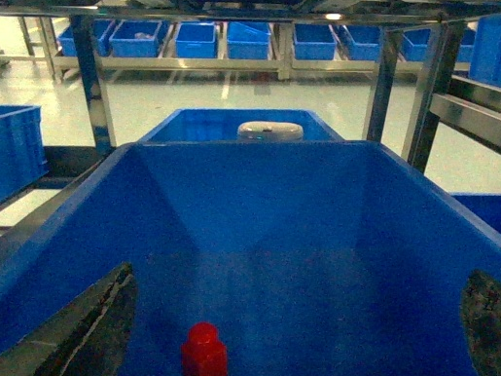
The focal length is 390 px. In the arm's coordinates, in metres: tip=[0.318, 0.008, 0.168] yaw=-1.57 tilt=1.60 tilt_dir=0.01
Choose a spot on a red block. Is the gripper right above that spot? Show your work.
Red block: pixel (205, 357)
Where the gripper would land: below the picture
Error right in the picture ~ -0.058 m
Error up in the picture ~ 0.149 m
Picture right, in the arm's axes = (cos(yaw), sin(yaw)) = (cos(-1.57), sin(-1.57)) = (0.001, -1.000)
Picture up, in the arm's axes = (-sin(yaw), cos(yaw)) = (1.000, 0.001)
Move = error right * picture right + error up * picture up = -0.058 * (0.001, -1.000) + 0.149 * (1.000, 0.001) = (0.149, 0.058) m
Target = tip + move = (0.318, 0.008) + (0.149, 0.058) = (0.467, 0.066) m
Distance to move = sqrt(0.149**2 + 0.058**2) = 0.160 m
Lined up (within 0.02 m)? 0.160 >= 0.02, so no
